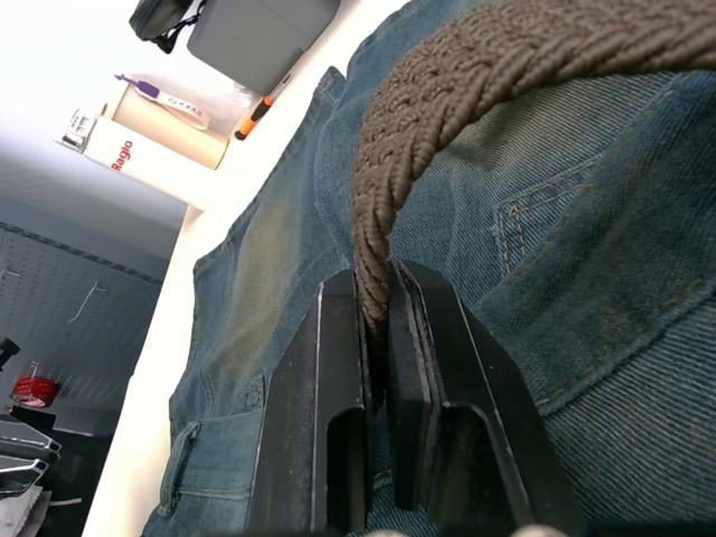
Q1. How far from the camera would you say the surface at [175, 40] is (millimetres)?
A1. About 620 millimetres.

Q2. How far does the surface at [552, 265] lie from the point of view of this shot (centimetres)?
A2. The surface at [552, 265] sits about 10.7 centimetres away.

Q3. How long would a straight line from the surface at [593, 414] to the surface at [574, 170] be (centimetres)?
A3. Approximately 7.2 centimetres.

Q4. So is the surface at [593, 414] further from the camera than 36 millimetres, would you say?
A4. Yep

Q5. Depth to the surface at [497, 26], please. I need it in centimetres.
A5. 7.0 centimetres or so.

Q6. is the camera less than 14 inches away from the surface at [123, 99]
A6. Nope

